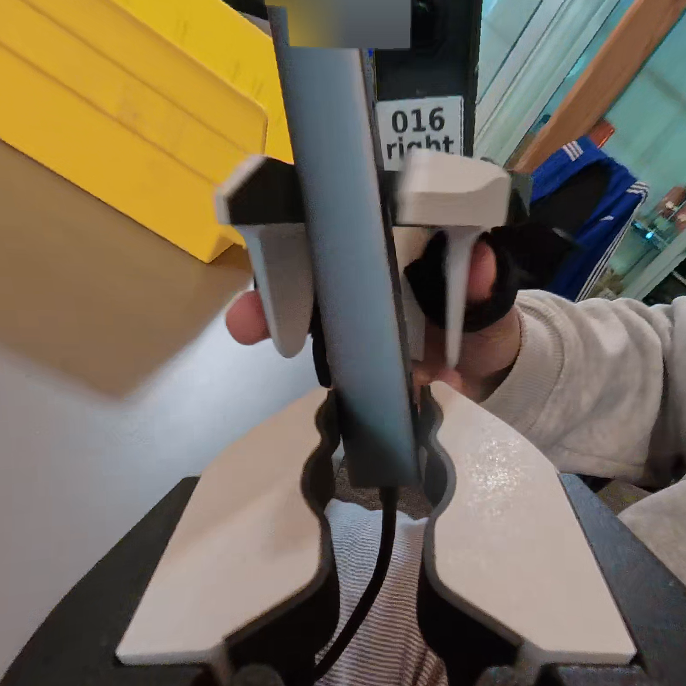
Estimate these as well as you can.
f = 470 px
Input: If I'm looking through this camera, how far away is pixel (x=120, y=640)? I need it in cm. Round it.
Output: 6
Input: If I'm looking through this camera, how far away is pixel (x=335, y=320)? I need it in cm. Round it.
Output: 12
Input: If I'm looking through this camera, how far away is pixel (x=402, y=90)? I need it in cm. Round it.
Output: 23
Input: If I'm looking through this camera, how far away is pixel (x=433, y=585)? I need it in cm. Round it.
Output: 7
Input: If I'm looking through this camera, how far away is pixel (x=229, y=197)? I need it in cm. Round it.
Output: 11
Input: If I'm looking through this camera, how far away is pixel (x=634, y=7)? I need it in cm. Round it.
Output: 232
